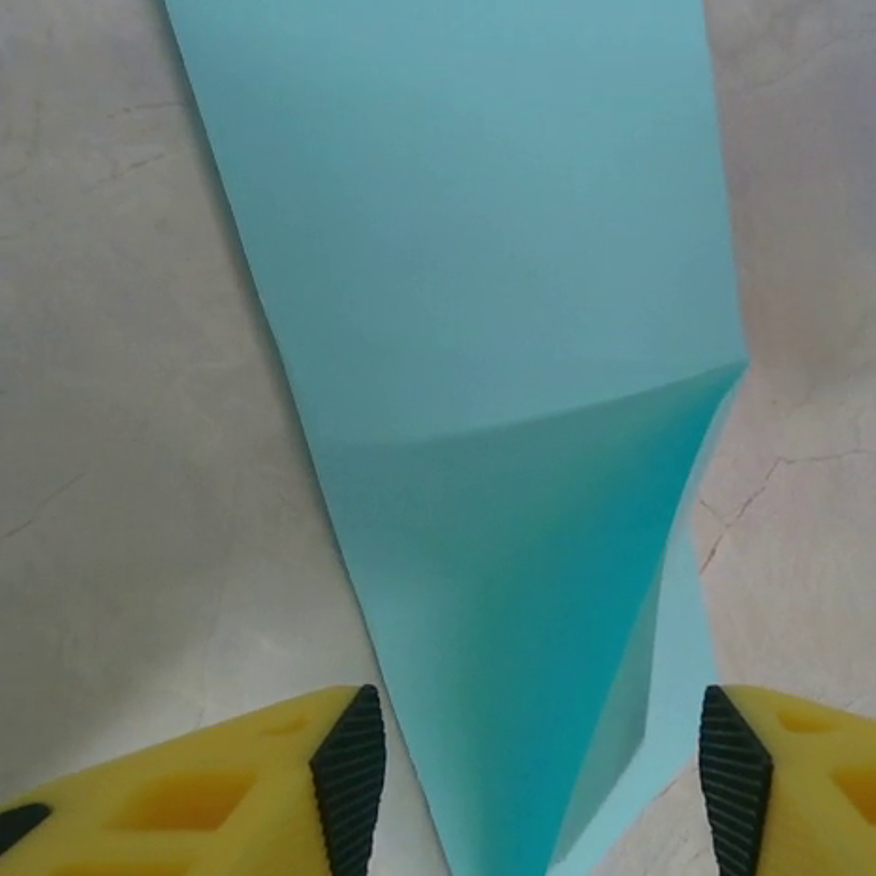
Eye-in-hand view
- TCP lateral offset to the paper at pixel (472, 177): left 1.2 centimeters
- Hand cam up/down from the gripper axis for the paper: up
- forward gap from the jaw tips along the gripper's pointing direction to the paper: 8.2 centimeters
